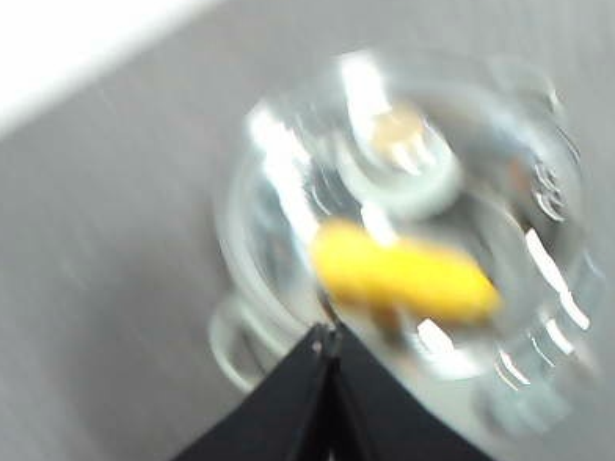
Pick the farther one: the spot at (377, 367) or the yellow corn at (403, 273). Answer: the yellow corn at (403, 273)
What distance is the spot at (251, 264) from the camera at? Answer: about 0.449 m
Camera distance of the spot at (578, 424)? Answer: about 0.496 m
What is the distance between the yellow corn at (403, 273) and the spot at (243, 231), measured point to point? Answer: about 0.118 m
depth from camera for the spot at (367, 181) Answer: about 0.426 m
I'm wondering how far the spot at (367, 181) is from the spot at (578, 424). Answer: about 0.234 m
